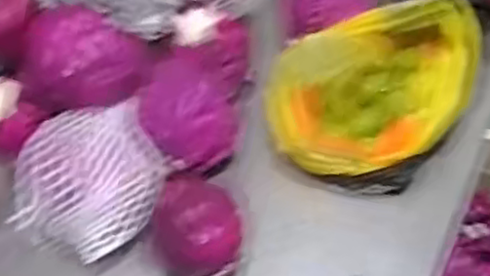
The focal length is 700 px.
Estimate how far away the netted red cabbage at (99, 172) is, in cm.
65.7
